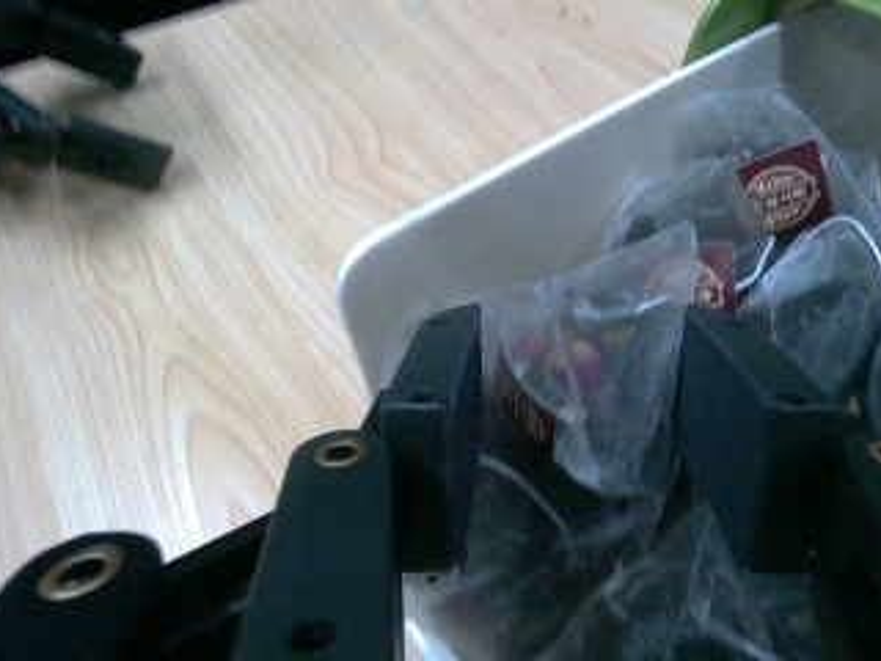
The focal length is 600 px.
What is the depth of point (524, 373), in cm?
9.6
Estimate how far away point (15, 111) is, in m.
0.225
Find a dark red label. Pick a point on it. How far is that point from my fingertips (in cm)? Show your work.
Where the fingertips would meet: pixel (569, 376), depth: about 11.2 cm
Dark red label: pixel (783, 177), depth: about 12.0 cm
Ahead = object depth - fingertip depth = 12.0 - 11.2 = 0.8 cm
Right of the fingertips: about 4.4 cm
Down from the fingertips: about -3.9 cm
Distance = sqrt(ahead^2 + right^2 + down^2) = sqrt(0.8^2 + 4.4^2 + (-3.9)^2) = 5.9 cm
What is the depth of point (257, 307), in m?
0.233
